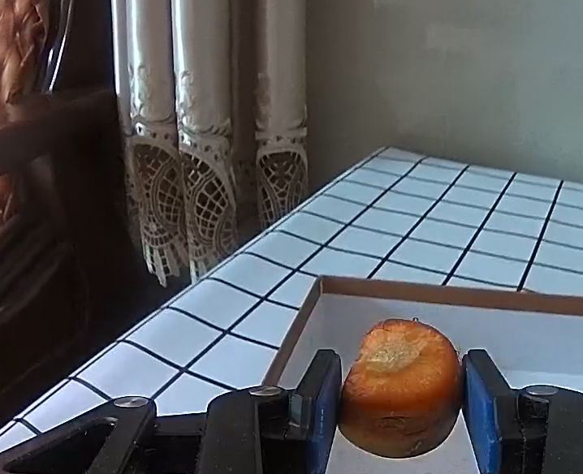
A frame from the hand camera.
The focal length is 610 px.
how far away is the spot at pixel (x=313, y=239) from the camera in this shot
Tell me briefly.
The camera is separated from the spot at pixel (x=313, y=239) by 17.6 in.

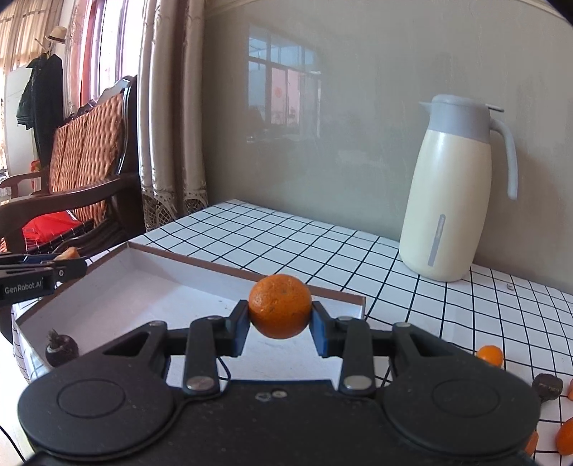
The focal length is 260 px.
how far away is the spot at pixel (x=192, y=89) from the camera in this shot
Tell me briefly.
The camera is separated from the spot at pixel (x=192, y=89) by 22.0 in.

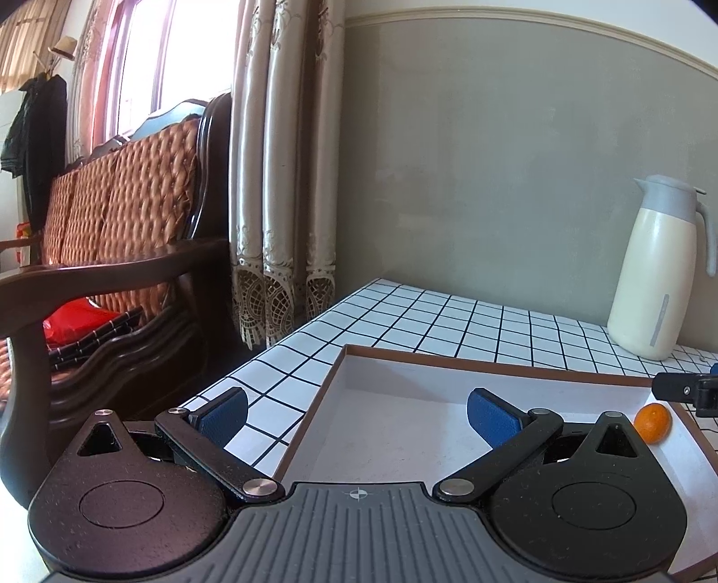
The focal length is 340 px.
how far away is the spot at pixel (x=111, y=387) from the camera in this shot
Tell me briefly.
The camera is separated from the spot at pixel (x=111, y=387) by 18.5 in.

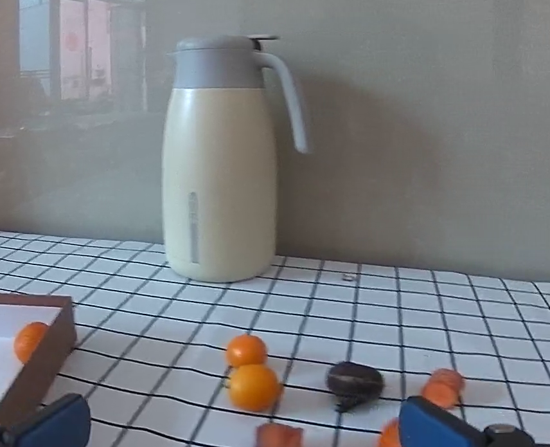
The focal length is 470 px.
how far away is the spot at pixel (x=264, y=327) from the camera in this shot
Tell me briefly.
The camera is separated from the spot at pixel (x=264, y=327) by 17.5 in.

